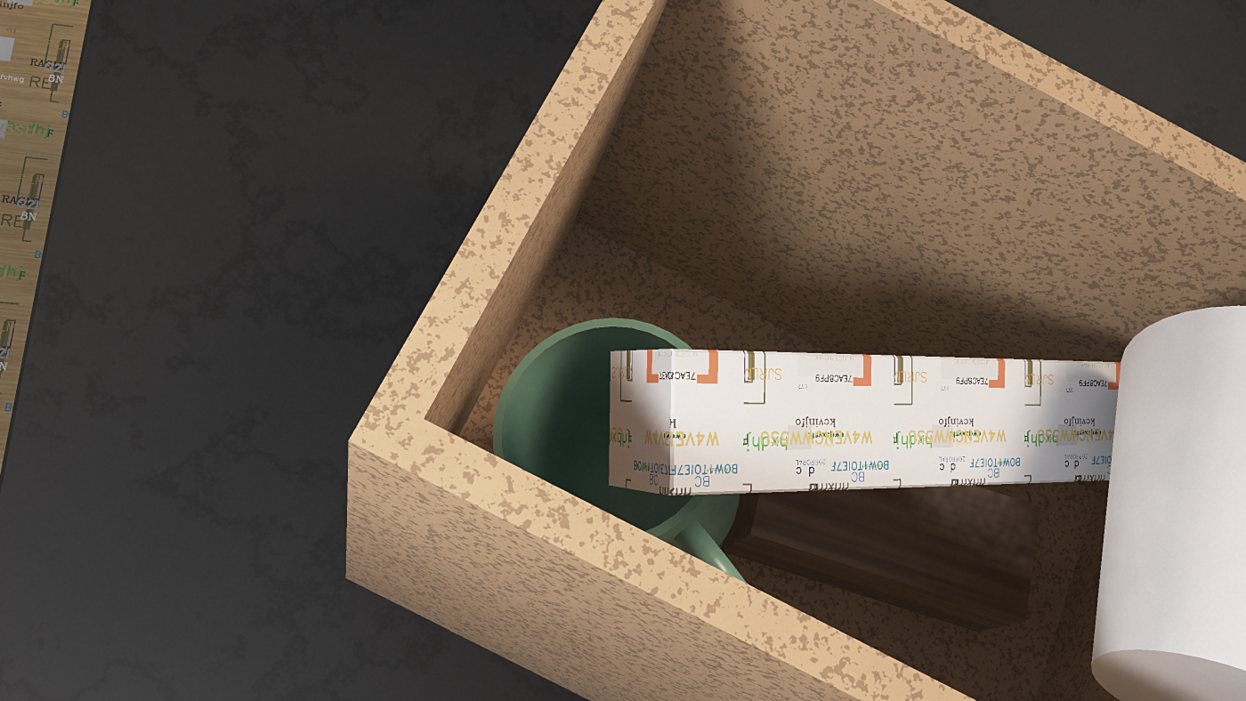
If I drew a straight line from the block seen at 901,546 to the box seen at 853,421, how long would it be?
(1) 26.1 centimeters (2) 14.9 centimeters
(2) 14.9 centimeters
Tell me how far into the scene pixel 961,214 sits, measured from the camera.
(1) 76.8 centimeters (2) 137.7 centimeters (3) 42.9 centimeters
(3) 42.9 centimeters
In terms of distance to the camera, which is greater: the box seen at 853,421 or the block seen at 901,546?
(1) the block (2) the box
(1) the block
